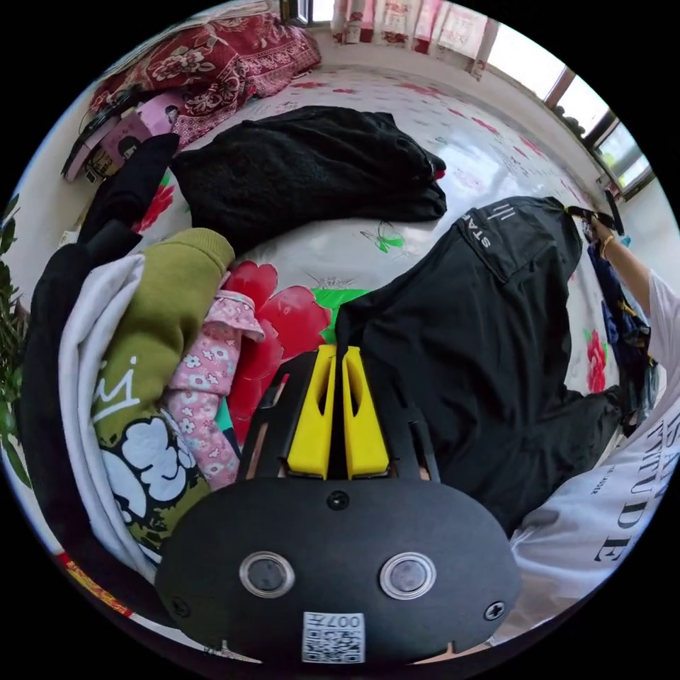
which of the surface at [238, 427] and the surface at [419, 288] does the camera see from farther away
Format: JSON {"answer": "surface at [419, 288]"}
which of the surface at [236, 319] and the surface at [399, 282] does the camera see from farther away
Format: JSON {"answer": "surface at [399, 282]"}
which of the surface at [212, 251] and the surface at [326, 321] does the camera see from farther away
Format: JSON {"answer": "surface at [326, 321]"}
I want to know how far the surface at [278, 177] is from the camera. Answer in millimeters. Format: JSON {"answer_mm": 167}
